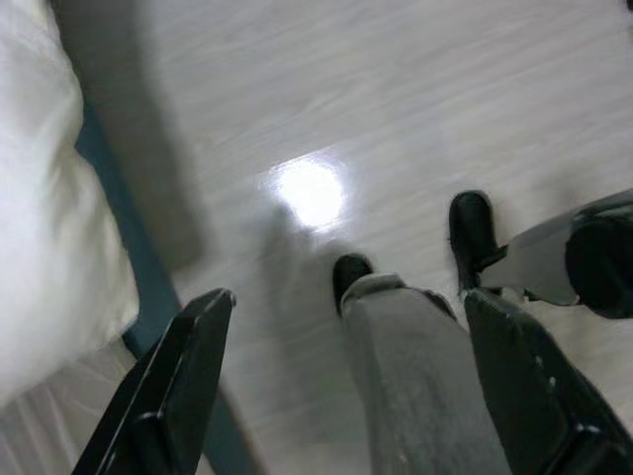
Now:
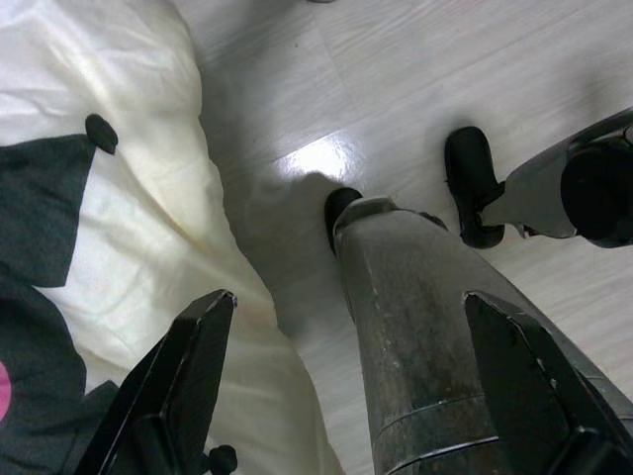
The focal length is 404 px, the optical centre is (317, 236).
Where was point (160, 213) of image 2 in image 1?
out of view
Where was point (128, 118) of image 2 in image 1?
out of view
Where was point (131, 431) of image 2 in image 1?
on the gripper
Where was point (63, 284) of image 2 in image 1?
out of view
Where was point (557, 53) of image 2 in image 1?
out of view
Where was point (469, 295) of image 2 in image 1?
on the gripper
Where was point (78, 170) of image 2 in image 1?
out of view
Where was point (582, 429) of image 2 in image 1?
on the gripper
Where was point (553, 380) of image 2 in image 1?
on the gripper
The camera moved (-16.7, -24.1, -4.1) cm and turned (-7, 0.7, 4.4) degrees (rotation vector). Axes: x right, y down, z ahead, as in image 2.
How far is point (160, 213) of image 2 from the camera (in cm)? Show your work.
In image 1: out of view, so can't triangulate
Depth ≈ 20.7 cm
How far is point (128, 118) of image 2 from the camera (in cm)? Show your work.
In image 1: out of view, so can't triangulate
Depth ≈ 19.6 cm
